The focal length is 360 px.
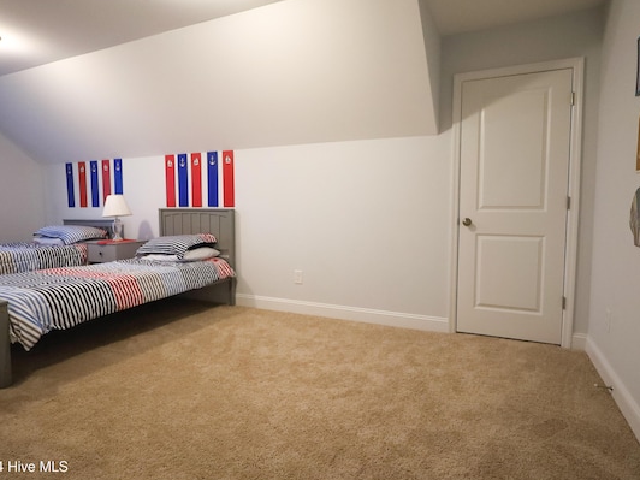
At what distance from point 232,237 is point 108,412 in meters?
2.00

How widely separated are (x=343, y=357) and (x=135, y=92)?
293cm

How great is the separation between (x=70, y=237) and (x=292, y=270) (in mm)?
2482

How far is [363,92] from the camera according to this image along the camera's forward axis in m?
2.58

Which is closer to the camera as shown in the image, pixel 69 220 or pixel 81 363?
pixel 81 363

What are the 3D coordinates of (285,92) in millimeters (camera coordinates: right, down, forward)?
(-259, -1154, 2812)

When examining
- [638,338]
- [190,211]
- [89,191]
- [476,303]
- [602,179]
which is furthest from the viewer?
[89,191]

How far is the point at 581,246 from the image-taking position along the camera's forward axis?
7.46 ft

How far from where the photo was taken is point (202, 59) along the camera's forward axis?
2780 mm

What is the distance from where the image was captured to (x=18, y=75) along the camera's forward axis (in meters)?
3.61

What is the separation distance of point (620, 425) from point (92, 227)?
15.7 feet

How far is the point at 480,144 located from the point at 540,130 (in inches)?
15.2

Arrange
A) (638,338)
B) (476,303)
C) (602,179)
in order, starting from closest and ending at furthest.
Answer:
1. (638,338)
2. (602,179)
3. (476,303)

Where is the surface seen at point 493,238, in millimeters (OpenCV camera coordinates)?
(1264, -9, 2528)

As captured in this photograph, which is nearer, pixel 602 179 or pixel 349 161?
pixel 602 179

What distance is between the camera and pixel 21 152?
486 centimetres

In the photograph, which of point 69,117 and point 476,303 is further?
point 69,117

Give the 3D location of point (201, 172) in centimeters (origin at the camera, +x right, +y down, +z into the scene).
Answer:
(-119, -69, 376)

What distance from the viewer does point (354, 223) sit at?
3006 millimetres

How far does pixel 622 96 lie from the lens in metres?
1.76

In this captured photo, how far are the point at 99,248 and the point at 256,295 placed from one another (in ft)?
5.38

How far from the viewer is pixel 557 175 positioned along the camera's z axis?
2.31 m

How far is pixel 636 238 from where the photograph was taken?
150 centimetres
